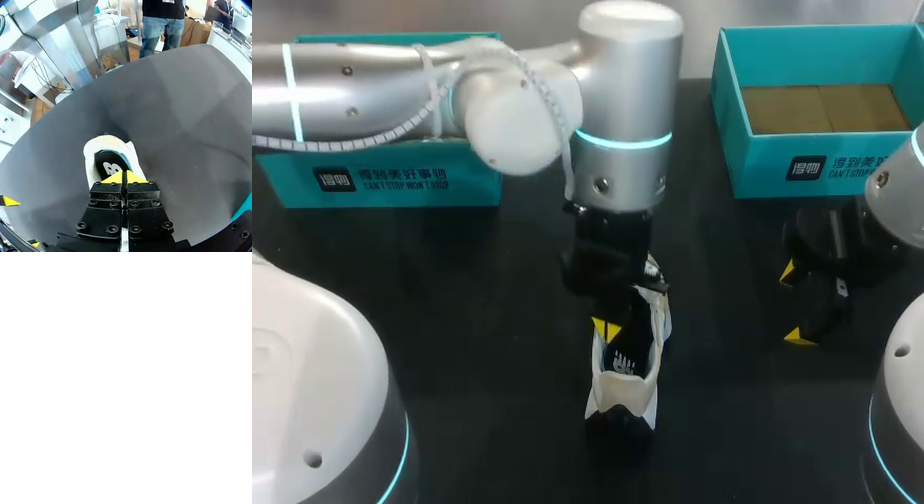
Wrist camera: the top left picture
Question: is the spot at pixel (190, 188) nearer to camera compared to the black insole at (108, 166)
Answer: nope

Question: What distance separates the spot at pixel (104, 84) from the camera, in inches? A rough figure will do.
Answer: 13 in

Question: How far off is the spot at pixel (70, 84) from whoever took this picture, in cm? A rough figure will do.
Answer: 66 cm

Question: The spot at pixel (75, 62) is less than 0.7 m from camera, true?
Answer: yep

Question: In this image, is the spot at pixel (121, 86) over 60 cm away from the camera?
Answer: nope

